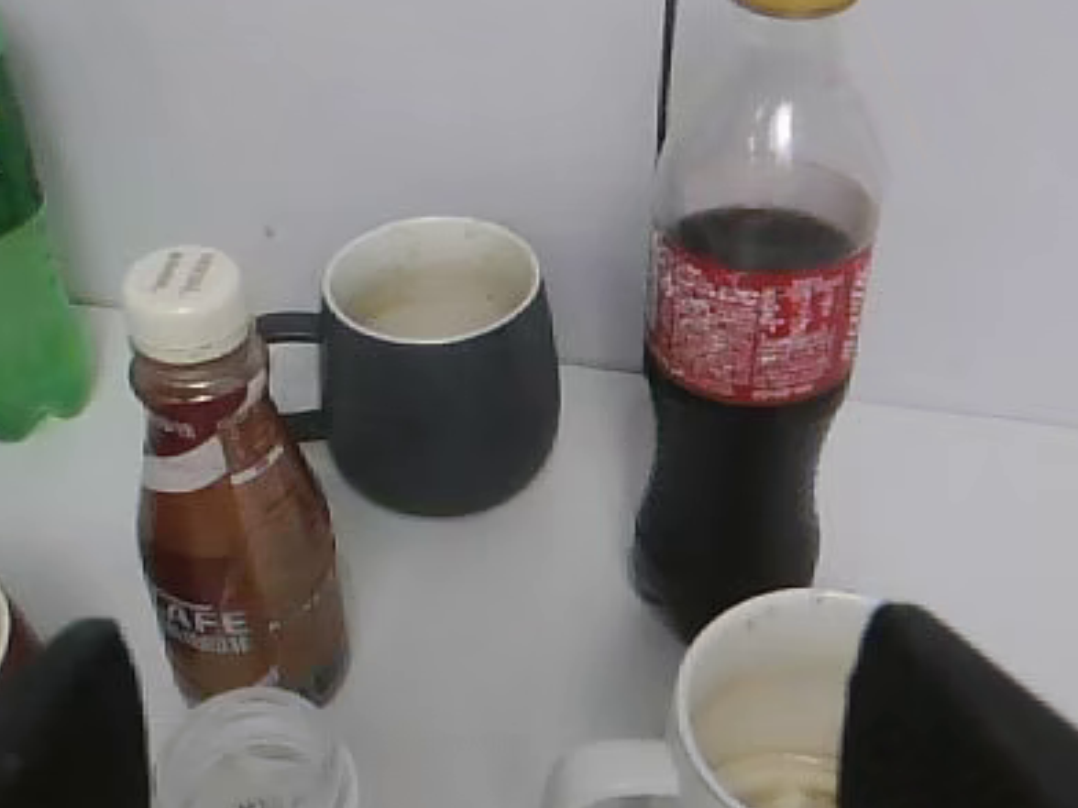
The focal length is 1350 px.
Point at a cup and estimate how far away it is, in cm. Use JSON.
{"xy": [402, 353], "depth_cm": 43.9}
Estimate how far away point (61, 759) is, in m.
0.10
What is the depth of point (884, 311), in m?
0.51
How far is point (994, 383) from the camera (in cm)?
51.4
